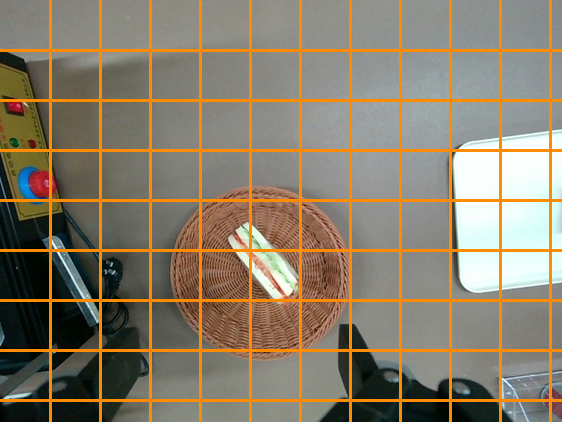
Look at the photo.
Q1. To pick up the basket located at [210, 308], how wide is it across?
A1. I'd put it at 287 mm.

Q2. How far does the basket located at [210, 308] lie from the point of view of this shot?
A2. The depth is 596 mm.

